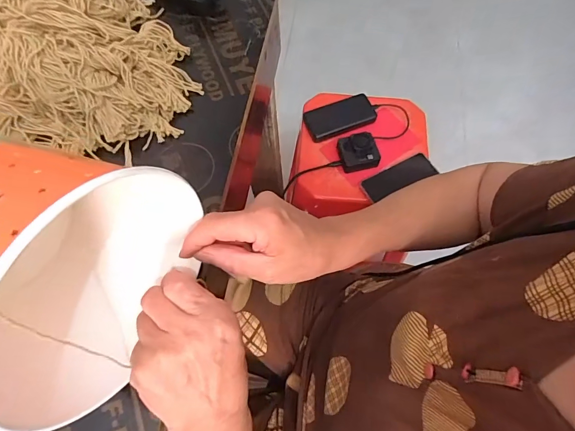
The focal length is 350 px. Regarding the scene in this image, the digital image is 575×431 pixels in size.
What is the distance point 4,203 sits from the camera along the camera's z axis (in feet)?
0.600

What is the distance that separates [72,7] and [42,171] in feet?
0.955

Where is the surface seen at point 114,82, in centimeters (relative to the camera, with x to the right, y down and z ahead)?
(-17.3, -13.3, 36.5)

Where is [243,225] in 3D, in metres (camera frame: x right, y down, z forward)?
(-0.032, 0.007, 0.268)

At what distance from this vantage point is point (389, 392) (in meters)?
0.277

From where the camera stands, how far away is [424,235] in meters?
0.347

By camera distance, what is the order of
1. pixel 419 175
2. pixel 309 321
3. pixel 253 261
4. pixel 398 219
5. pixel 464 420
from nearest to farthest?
pixel 464 420
pixel 253 261
pixel 398 219
pixel 309 321
pixel 419 175

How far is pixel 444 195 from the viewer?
1.164 feet

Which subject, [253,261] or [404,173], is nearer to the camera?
[253,261]

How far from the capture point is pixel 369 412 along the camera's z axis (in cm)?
28.4

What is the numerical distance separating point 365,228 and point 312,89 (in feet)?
5.202

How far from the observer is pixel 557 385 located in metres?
0.176

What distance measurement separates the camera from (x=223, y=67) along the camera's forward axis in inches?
16.66

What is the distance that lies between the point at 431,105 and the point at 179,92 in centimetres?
193.2

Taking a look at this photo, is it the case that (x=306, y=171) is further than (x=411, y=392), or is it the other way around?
(x=306, y=171)

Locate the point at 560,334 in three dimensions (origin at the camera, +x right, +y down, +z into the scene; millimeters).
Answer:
(152, 66, 189)

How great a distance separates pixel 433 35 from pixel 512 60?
0.499m

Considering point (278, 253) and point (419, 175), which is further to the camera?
point (419, 175)

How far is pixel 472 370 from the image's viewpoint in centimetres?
22.7

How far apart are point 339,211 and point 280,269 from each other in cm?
49.1

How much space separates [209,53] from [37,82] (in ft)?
0.586

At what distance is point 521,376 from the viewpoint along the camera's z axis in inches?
7.59

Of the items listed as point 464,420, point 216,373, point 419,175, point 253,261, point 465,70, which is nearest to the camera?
point 464,420
